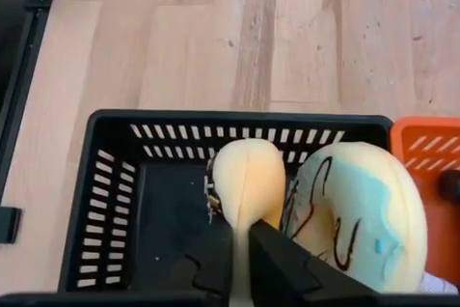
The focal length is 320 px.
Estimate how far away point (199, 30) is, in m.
0.23
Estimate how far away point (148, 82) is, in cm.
22.7
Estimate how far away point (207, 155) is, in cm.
19.6
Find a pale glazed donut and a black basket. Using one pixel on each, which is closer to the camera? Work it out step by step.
Pale glazed donut: at (355, 212), depth ~ 11.7 cm
Black basket: at (139, 219), depth ~ 20.4 cm
Compare the depths: 11.7 < 20.4
Answer: pale glazed donut
